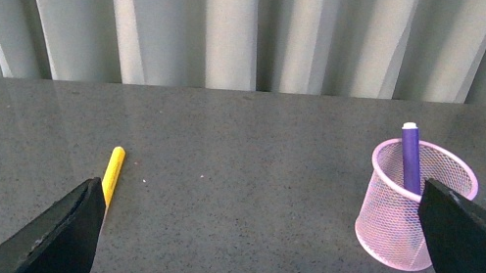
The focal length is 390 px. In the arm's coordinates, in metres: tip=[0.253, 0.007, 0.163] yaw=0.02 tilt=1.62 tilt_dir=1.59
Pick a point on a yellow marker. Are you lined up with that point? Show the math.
Yellow marker: at (111, 176)
Where the gripper would land if lowered straight down: below the picture
Gap right in the picture ≈ -0.129 m
Gap up in the picture ≈ 0.287 m
Picture right, in the arm's axes = (cos(yaw), sin(yaw)) = (cos(0.02), sin(0.02)) = (1.000, 0.020)
Picture up, in the arm's axes = (-sin(yaw), cos(yaw)) = (-0.020, 1.000)
Move = gap right · picture right + gap up · picture up = -0.129 · (1.000, 0.020) + 0.287 · (-0.020, 1.000) = (-0.135, 0.284) m
New position = tip + move = (0.253, 0.007) + (-0.135, 0.284) = (0.118, 0.291) m
Length of the move = √((-0.135)² + 0.284²) = 0.314 m
Lined up (within 0.02 m)? 0.314 ≥ 0.02, so no
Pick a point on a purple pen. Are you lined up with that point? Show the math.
Purple pen: at (412, 158)
Where the gripper would land if lowered straight down: below the picture
Gap right in the picture ≈ 0.176 m
Gap up in the picture ≈ 0.224 m
Picture right, in the arm's axes = (cos(yaw), sin(yaw)) = (cos(0.02), sin(0.02)) = (1.000, 0.020)
Picture up, in the arm's axes = (-sin(yaw), cos(yaw)) = (-0.020, 1.000)
Move = gap right · picture right + gap up · picture up = 0.176 · (1.000, 0.020) + 0.224 · (-0.020, 1.000) = (0.172, 0.228) m
New position = tip + move = (0.253, 0.007) + (0.172, 0.228) = (0.425, 0.235) m
Length of the move = √(0.172² + 0.228²) = 0.286 m
Lined up (within 0.02 m)? 0.286 ≥ 0.02, so no
